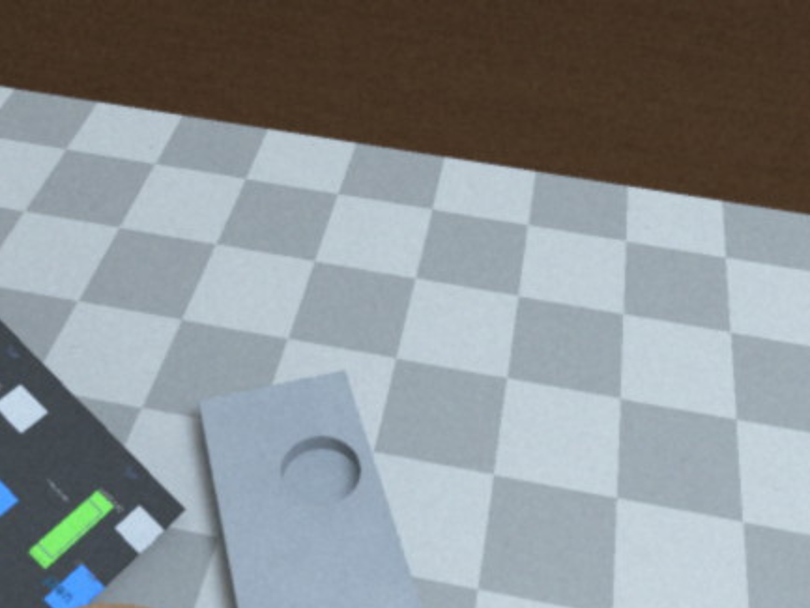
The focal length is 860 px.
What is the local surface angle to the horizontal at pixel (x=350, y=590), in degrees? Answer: 0
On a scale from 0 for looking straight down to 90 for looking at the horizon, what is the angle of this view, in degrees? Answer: 41
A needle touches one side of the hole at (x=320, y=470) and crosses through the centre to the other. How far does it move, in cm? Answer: 3
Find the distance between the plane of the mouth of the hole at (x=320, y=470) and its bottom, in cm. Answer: 1
